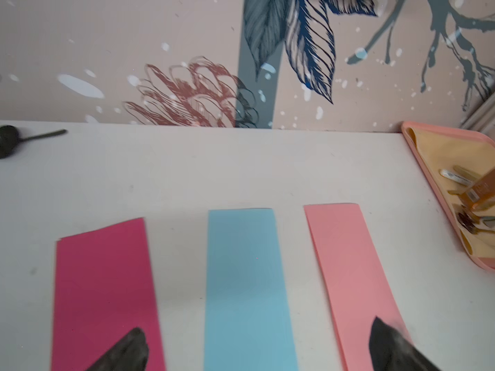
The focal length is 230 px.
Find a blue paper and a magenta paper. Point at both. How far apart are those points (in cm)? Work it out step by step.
Blue paper: at (244, 281), depth ≈ 31.6 cm
Magenta paper: at (100, 288), depth ≈ 28.2 cm
Gap in the image plane ≈ 17.2 cm
Depth gap = 31.6 - 28.2 = 3.4 cm
Distance = √(gap in the image plane² + depth gap²) = √(17.2² + 3.4²) = 17.5 cm
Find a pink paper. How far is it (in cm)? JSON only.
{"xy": [346, 259], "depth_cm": 36.2}
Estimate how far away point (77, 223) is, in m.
0.324
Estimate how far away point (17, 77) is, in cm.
38.7
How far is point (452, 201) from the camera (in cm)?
47.1
